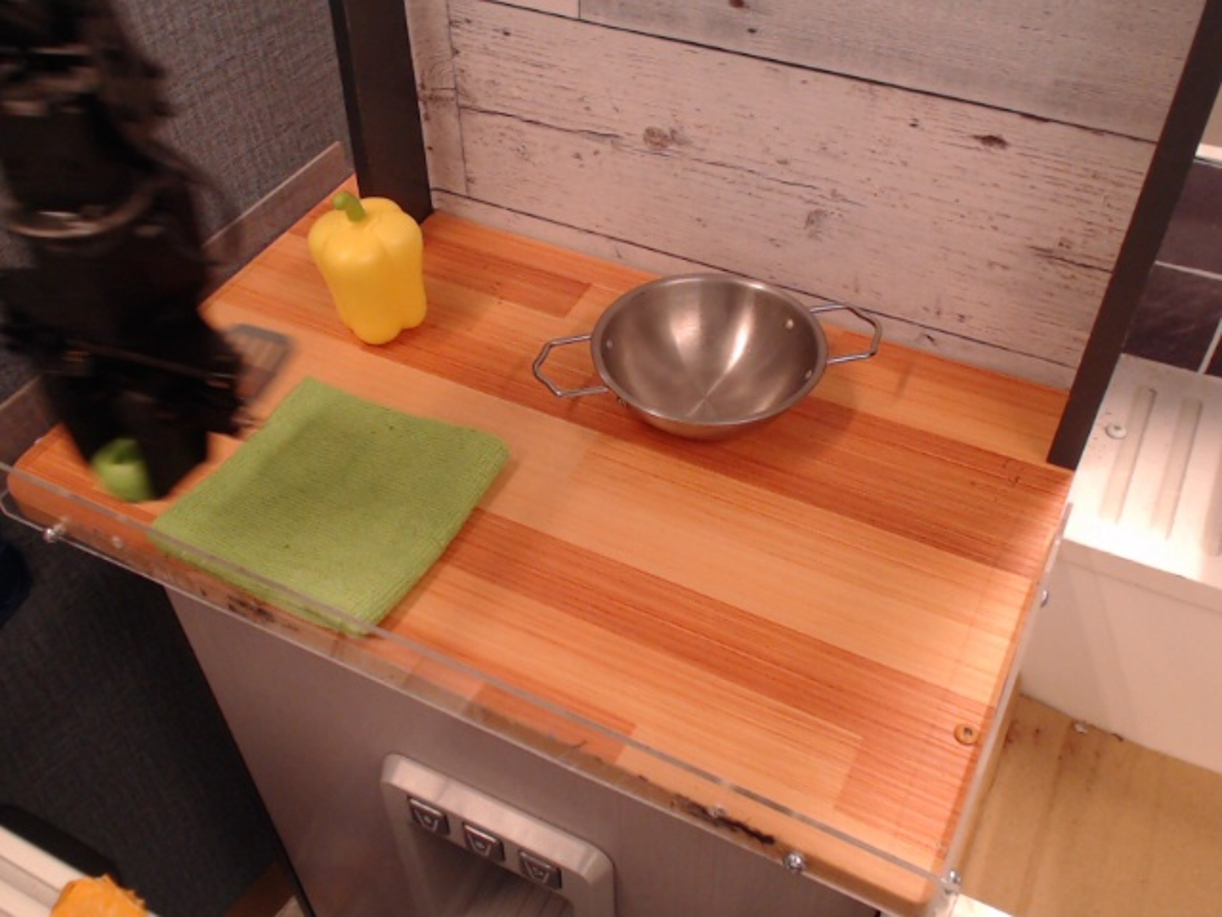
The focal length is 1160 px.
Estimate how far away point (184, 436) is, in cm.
37.5
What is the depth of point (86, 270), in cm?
33.6
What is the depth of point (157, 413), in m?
0.362
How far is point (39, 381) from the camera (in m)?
0.381
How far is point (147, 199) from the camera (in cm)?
34.5
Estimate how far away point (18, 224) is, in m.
0.322
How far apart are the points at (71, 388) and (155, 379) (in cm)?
3.7
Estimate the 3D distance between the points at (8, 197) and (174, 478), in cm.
10.3
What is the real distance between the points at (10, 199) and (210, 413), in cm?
8.3
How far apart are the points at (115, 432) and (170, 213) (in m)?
0.093
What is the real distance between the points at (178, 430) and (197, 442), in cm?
2.6
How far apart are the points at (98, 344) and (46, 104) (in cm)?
7.8
